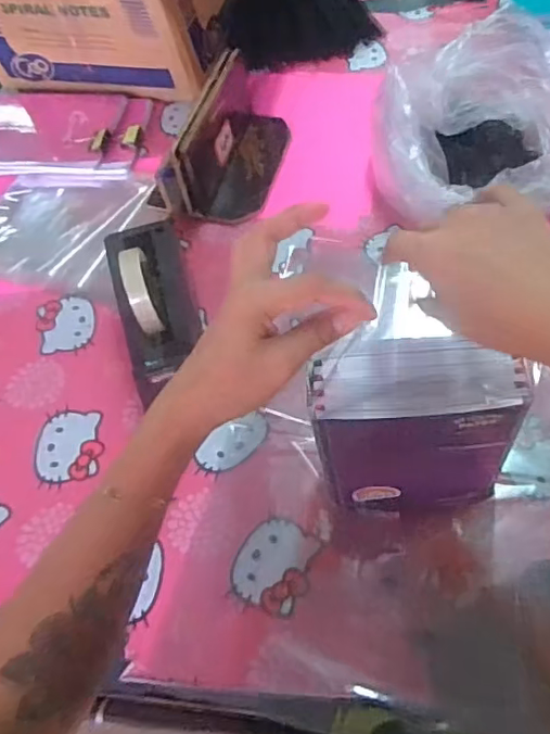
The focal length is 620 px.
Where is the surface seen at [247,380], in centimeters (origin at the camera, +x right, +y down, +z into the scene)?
(-1.6, 0.7, 37.8)

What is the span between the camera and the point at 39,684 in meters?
0.380

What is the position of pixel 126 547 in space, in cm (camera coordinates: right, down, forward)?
(-8.9, 10.8, 39.7)

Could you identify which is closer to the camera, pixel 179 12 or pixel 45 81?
pixel 179 12

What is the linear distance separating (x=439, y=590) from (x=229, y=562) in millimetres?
200

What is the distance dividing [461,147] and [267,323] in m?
0.547

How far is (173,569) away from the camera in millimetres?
631

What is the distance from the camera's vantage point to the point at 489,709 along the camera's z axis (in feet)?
1.796

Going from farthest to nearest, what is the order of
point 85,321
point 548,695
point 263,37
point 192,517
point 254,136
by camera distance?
point 263,37 → point 254,136 → point 85,321 → point 192,517 → point 548,695

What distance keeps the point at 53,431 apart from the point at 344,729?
0.418 metres

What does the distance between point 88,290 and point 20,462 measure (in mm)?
224

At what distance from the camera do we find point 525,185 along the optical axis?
0.691m

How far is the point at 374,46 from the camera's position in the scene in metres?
0.956

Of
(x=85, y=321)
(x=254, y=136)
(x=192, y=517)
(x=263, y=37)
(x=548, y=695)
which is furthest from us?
(x=263, y=37)

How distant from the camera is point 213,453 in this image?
2.229 ft

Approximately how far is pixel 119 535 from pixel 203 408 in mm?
92

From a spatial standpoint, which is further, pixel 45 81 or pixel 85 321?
pixel 45 81

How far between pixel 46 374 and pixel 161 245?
21.1cm

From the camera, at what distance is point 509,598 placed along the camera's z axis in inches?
22.50

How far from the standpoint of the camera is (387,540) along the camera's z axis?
1.988 ft

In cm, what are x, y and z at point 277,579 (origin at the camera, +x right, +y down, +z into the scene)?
(0.4, 19.8, 61.2)

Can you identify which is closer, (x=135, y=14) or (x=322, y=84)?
(x=135, y=14)

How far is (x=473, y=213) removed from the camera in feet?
1.146
